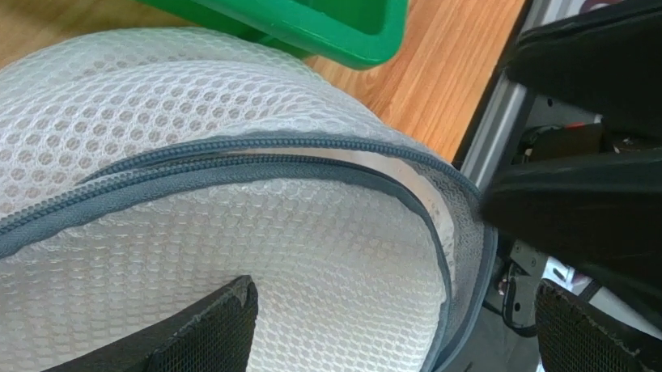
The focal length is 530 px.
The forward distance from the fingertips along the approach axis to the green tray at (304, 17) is 9.6 centimeters.
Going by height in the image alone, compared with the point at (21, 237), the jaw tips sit lower.
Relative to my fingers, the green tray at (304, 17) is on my left.
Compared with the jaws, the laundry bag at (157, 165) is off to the left.
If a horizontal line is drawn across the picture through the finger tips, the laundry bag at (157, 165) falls above it.
